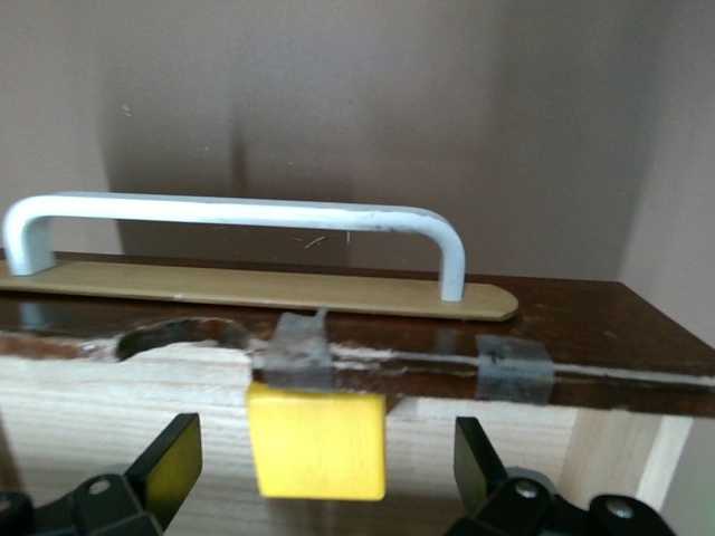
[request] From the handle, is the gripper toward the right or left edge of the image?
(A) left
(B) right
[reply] B
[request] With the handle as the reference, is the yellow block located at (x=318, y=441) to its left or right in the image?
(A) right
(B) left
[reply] A
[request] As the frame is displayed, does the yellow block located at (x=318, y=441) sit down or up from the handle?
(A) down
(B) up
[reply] A
